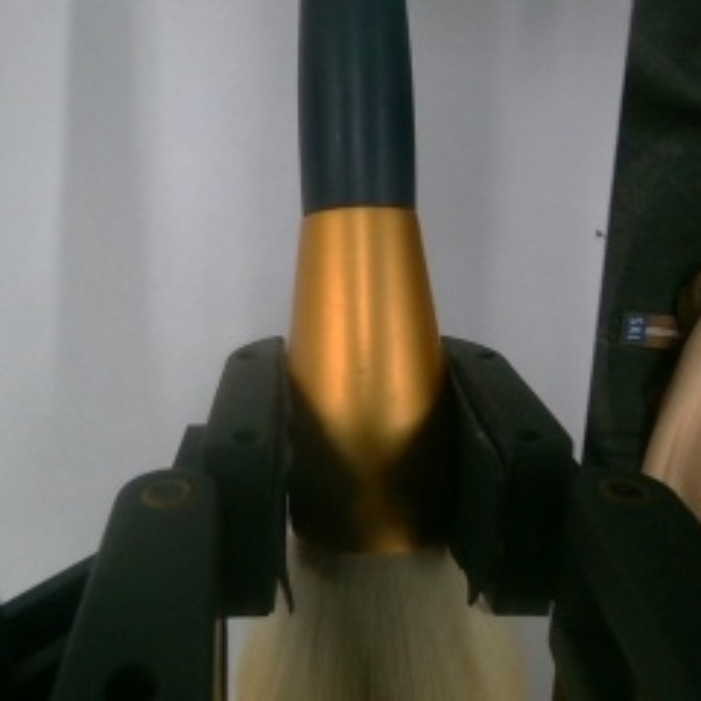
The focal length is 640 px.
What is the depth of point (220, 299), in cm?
15.6
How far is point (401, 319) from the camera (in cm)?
7.3
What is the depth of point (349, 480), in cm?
7.5
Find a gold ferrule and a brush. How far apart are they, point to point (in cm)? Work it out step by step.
Gold ferrule: at (372, 445), depth ≈ 7.3 cm
Brush: at (401, 658), depth ≈ 7.4 cm
Gap across the image ≈ 2.5 cm
Depth gap = 7.4 - 7.3 = 0.1 cm
Total distance = √(gap across the image² + depth gap²) = √(2.5² + 0.1²) = 2.5 cm
